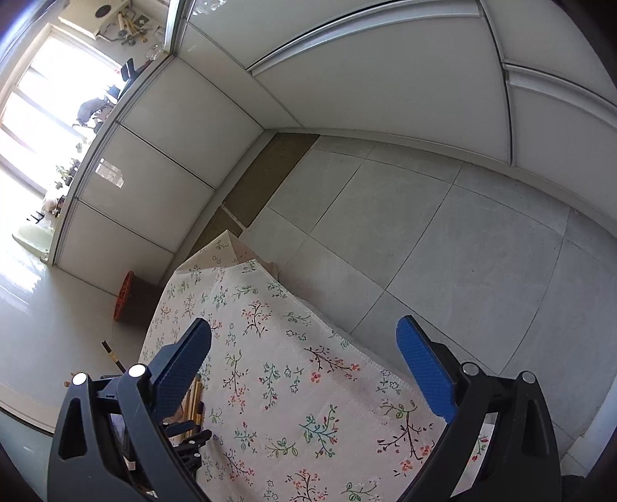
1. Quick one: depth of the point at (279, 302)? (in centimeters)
Approximately 31.1 cm.
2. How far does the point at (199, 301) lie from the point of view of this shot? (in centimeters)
Roughly 40.9 cm.
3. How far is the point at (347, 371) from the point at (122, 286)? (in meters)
Close to 1.249 m.
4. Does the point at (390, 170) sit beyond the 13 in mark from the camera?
yep
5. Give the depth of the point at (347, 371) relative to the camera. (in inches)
The point at (347, 371) sits about 8.3 in away.
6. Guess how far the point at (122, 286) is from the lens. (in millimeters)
Around 969 mm.
